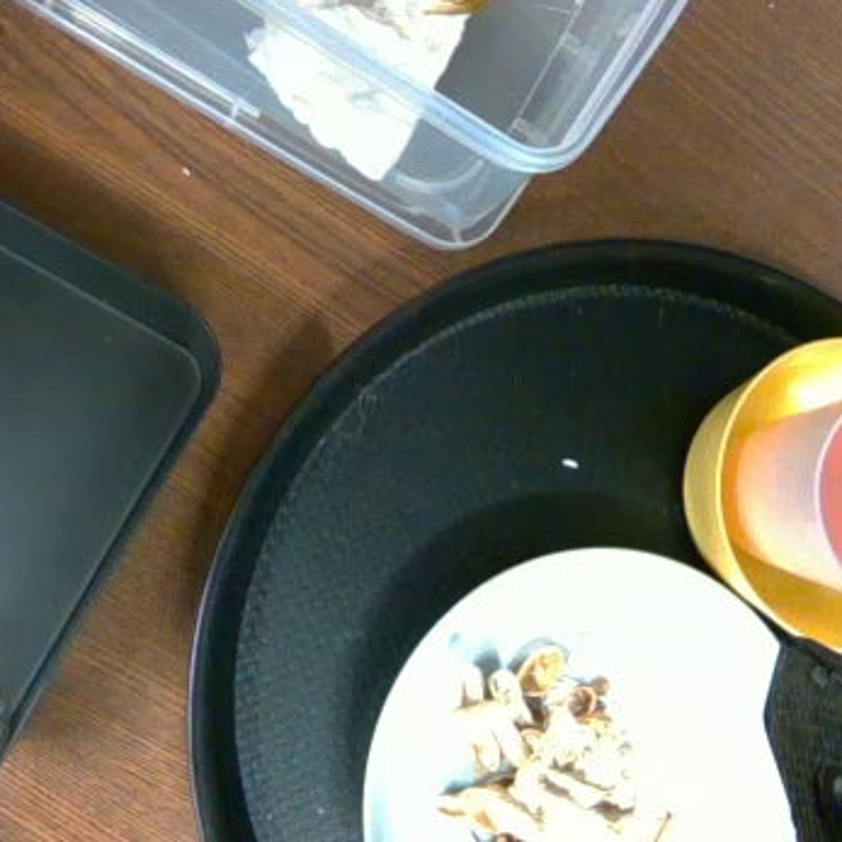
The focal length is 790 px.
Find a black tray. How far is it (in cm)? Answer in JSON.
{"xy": [554, 367], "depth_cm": 33.3}
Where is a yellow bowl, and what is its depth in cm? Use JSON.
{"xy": [835, 370], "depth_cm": 30.3}
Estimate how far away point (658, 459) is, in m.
0.338
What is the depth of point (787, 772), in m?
0.092
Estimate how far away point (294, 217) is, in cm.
32.5
